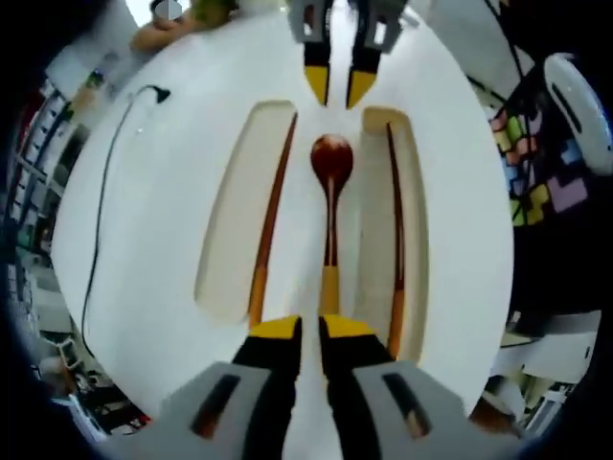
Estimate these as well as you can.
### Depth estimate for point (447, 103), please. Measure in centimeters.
The distance between the lens and point (447, 103) is 20.0 centimeters.

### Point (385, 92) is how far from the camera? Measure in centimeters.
In this image, the depth of point (385, 92) is roughly 20.7 centimeters.

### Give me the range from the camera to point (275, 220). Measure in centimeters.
Point (275, 220) lies at roughly 16.7 centimeters from the camera.

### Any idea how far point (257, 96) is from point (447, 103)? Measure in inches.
Measured in 3D, the distance from point (257, 96) to point (447, 103) is 10.7 inches.

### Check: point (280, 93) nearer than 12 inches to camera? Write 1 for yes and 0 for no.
1

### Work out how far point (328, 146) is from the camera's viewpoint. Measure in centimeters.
The camera sees point (328, 146) at a depth of 17.4 centimeters.

